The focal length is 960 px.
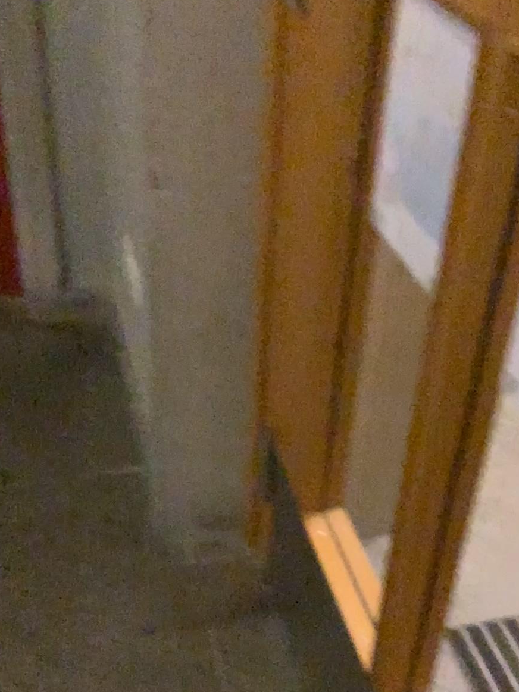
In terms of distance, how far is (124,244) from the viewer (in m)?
2.18

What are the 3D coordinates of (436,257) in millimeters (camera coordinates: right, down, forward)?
(181, -90, 973)

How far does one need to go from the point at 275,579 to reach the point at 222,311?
1.60 ft

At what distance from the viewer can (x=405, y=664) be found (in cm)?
119

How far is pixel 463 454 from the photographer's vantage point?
102 centimetres

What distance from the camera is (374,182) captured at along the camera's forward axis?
47.0 inches

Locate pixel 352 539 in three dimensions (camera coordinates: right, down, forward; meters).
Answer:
(0.15, 0.32, 1.55)

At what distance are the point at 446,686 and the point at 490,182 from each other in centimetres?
111

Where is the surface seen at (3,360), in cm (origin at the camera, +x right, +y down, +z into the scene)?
(-64, 4, 245)

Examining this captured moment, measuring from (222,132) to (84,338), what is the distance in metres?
1.19

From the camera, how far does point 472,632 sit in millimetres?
1734

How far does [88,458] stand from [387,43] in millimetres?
1292

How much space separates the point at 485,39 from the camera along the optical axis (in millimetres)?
791

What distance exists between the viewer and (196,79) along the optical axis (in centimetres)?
142

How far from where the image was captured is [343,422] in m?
1.47

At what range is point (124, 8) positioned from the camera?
2062 mm
